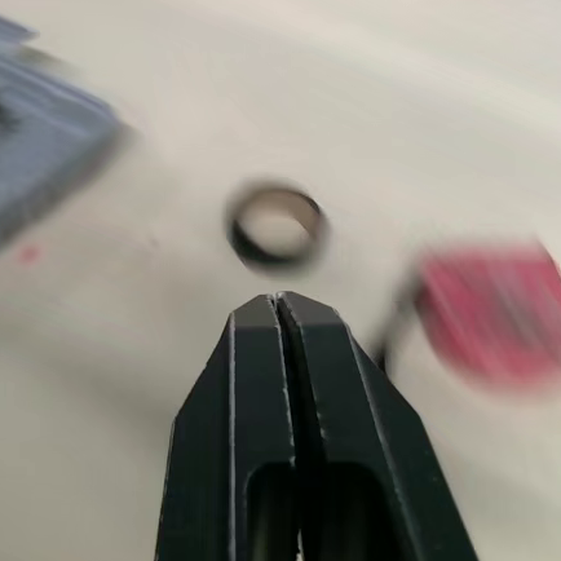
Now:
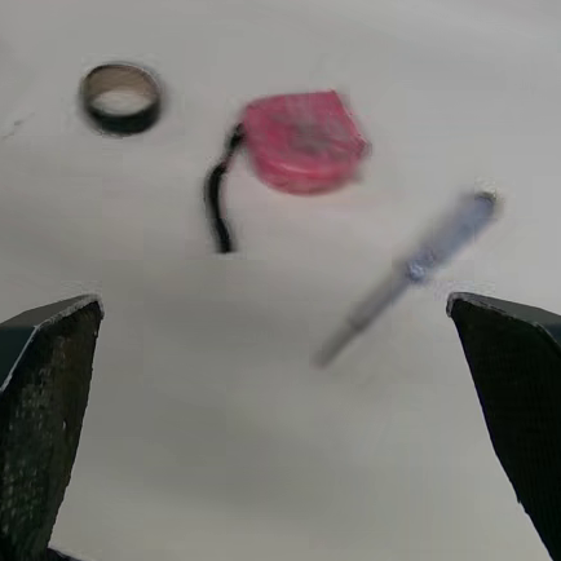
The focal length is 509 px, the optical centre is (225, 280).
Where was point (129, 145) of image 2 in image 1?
[281, 289]
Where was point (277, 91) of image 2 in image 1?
[464, 238]
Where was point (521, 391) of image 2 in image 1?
on the gripper
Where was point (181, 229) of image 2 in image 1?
hidden
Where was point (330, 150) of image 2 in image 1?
[543, 339]
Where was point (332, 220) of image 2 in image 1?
[541, 440]
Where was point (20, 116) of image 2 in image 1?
[158, 234]
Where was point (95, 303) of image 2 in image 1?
on the gripper
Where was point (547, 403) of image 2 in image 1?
on the gripper
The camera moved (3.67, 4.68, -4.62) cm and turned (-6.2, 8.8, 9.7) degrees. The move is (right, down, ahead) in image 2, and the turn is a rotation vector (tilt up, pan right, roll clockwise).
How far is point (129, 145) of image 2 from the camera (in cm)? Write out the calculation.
Same point in image 1: (281, 289)
Lens distortion: small
Without the rotation = (281, 289) rotated by (6.2, -8.8, -9.7) degrees = (199, 231)
Shift in y = 231 - 145 = 86 px
Pixels from centre = 231 - 280 = -49 px
Depth = (focal length * move down - pixels from centre * move ahead) / shift = (509 * 4.68 - (-49) * (-4.62)) / 86 = (2382.12 - 226.38) / 86 = 2155.74 / 86 = 25.1 cm
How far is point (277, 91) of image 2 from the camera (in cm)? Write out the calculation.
Same point in image 1: (464, 238)
Lens distortion: small
Without the rotation = (464, 238) rotated by (6.2, -8.8, -9.7) degrees = (364, 154)
Shift in x = 364 - 277 = 87 px
Pixels from centre = 364 - 225 = 139 px
Depth = (focal length * move right - pixels from centre * move ahead) / shift = (509 * 3.67 - 139 * (-4.62)) / 87 = (1868.03 - (-642.18)) / 87 = 2510.21 / 87 = 28.9 cm
